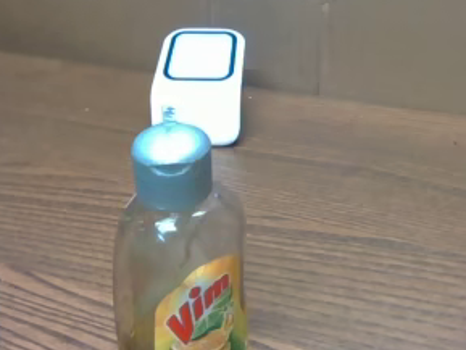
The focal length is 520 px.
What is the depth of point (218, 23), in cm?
67.1
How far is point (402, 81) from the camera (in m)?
0.618
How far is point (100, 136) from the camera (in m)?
0.555
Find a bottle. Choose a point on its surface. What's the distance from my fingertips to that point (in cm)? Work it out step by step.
Where the fingertips would meet: pixel (266, 304), depth ≈ 9.5 cm
Bottle: pixel (181, 308), depth ≈ 21.9 cm
Ahead = object depth - fingertip depth = 21.9 - 9.5 = 12.4 cm
Right of the fingertips ≈ -3.6 cm
Down from the fingertips ≈ 4.8 cm
Total distance = √(ahead² + right² + down²) = √(12.4² + (-3.6)² + 4.8²) = 13.8 cm
